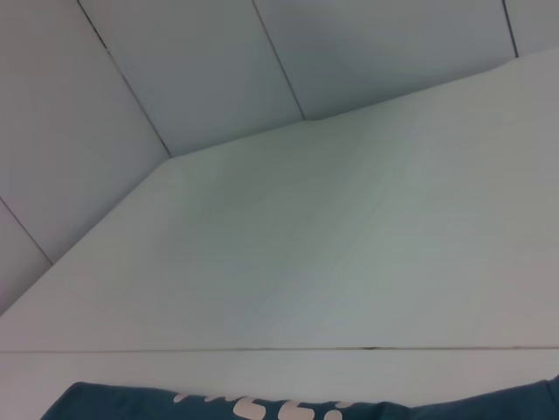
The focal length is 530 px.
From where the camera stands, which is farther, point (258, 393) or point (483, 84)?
point (483, 84)

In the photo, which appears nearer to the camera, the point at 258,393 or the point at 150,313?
the point at 258,393

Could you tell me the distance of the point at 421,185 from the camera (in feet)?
2.09

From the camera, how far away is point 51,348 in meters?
0.71

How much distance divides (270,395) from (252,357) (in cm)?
5.8

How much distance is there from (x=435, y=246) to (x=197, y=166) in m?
0.67

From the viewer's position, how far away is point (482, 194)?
22.29 inches

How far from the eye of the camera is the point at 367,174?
724 millimetres

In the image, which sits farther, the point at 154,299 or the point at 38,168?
the point at 38,168

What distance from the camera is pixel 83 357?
2.149 feet

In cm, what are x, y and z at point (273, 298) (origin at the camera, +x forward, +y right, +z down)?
(57.6, -1.1, 9.4)

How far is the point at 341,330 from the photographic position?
48.6cm

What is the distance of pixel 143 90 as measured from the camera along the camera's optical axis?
1.17m

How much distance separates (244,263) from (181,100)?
589mm

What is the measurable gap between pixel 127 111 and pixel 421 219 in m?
0.82

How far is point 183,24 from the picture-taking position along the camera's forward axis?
1.02 m

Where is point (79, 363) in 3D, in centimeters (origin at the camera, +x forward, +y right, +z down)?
(64.6, -24.7, 18.3)

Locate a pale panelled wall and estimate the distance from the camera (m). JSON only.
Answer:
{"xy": [219, 71], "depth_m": 1.052}
